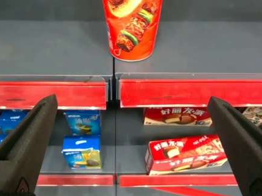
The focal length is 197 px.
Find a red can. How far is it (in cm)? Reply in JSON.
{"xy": [133, 27], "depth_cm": 23.4}
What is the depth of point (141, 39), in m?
0.247
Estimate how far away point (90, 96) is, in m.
0.261
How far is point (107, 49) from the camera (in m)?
0.291
